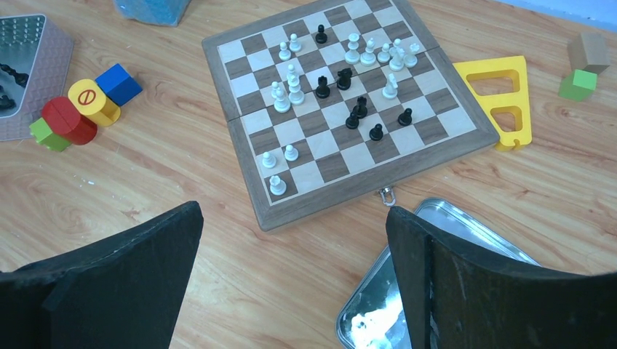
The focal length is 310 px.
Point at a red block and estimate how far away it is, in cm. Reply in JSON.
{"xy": [69, 123], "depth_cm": 39.0}
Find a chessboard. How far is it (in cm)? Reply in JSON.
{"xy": [354, 160], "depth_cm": 35.3}
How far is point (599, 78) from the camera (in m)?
0.40
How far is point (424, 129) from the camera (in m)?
0.36
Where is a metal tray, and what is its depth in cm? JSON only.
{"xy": [371, 326], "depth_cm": 30.6}
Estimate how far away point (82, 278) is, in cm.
6.9
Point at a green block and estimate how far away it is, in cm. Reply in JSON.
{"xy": [577, 87], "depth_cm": 37.1}
